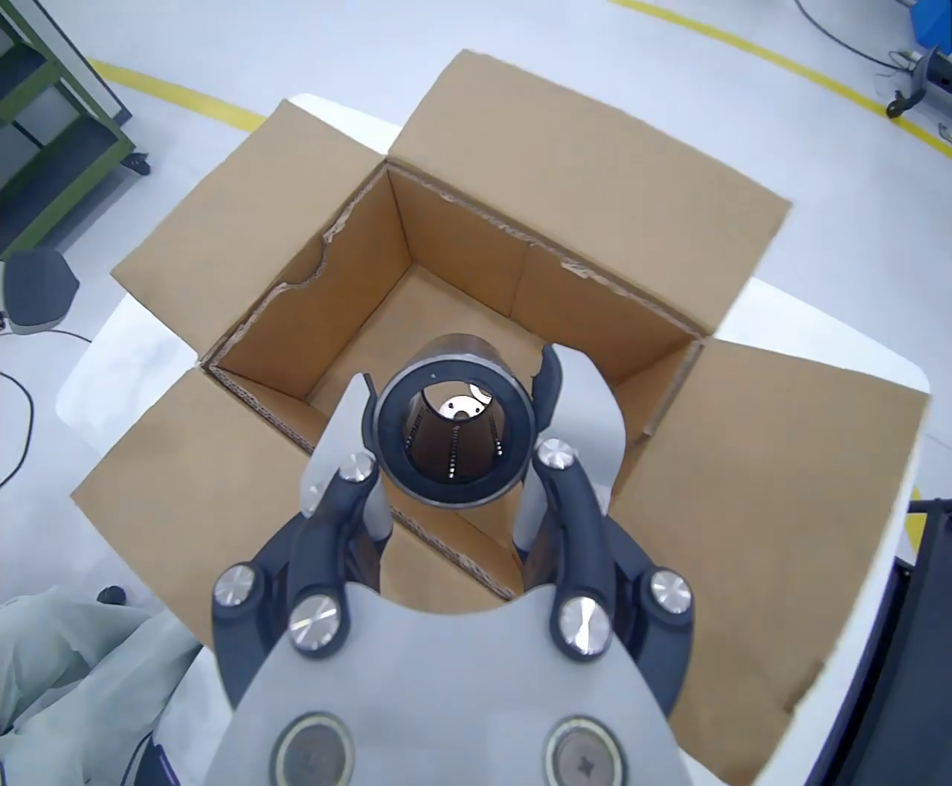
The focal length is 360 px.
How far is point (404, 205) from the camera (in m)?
0.348
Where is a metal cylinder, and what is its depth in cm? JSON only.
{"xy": [454, 493], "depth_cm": 10.6}
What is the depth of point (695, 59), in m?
1.454
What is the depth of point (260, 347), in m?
0.305
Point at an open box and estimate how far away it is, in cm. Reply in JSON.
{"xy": [596, 186], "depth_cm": 27.6}
